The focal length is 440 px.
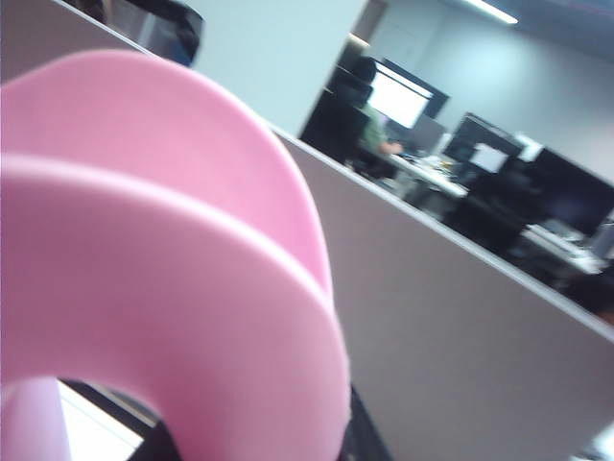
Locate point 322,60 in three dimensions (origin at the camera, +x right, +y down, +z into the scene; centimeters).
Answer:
(4.6, -74.8, 194.8)

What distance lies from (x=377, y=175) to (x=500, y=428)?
2.988 m

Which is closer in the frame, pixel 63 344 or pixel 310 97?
pixel 63 344

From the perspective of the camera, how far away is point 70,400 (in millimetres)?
489

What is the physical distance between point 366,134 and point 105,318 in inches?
124.27

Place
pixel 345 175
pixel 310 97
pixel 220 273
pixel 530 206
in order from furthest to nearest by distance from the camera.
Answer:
pixel 530 206 → pixel 310 97 → pixel 345 175 → pixel 220 273

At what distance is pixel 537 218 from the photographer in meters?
3.061

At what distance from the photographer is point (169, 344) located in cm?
6.3

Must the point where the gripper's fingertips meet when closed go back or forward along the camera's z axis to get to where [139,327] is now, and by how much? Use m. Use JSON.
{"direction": "back", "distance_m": 0.034}

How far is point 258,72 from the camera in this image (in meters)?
1.876

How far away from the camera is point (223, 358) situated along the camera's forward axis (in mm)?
63

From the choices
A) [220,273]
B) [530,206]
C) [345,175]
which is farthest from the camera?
[530,206]

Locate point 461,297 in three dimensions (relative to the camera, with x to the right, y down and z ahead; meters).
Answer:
(0.169, 0.077, 0.495)

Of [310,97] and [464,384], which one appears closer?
[464,384]

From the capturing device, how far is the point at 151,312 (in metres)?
0.061

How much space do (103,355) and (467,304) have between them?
1.585 feet

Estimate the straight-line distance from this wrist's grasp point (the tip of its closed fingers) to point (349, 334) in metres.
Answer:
0.463

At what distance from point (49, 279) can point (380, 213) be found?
0.445 meters

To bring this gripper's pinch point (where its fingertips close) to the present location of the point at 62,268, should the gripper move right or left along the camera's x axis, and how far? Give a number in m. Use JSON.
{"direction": "left", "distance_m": 0.025}

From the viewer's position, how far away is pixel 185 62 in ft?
3.303

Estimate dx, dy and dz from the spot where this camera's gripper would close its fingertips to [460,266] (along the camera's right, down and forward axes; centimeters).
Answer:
(17.3, 0.4, 38.9)

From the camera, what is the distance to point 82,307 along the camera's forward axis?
2.40 inches

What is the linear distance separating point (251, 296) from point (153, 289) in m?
0.013

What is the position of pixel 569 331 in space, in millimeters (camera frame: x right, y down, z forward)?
(279, 111, 476)

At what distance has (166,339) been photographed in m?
0.063

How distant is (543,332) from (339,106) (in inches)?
98.29

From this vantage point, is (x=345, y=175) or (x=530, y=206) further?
(x=530, y=206)
